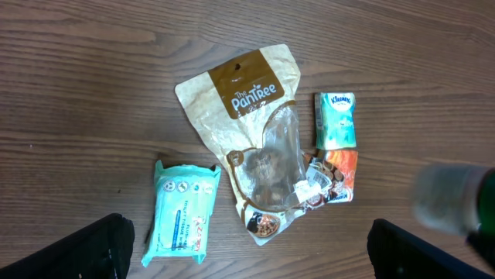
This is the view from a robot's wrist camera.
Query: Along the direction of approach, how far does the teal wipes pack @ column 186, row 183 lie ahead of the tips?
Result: ~0.171 meters.
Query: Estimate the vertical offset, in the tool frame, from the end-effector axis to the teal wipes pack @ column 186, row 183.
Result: Down 0.102 meters.
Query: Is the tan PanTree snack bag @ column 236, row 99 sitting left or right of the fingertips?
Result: Left.
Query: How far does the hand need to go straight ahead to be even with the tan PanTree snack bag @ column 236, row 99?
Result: ~0.206 meters.
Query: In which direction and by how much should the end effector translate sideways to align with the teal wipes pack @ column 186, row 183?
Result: Left 0.072 meters.
